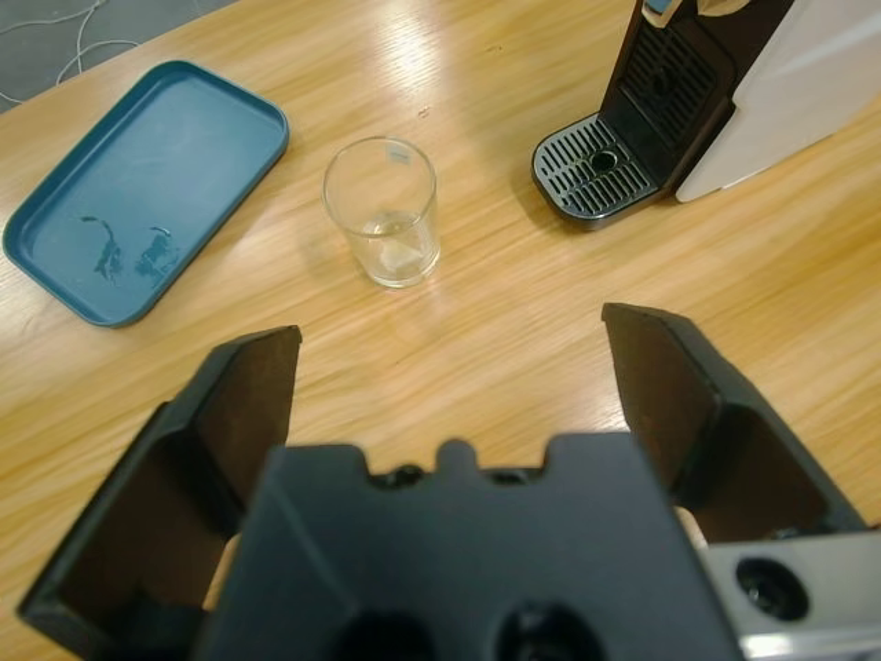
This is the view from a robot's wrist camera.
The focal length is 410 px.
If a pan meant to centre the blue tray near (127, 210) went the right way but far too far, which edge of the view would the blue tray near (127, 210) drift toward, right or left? right
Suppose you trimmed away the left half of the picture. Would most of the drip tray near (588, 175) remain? yes
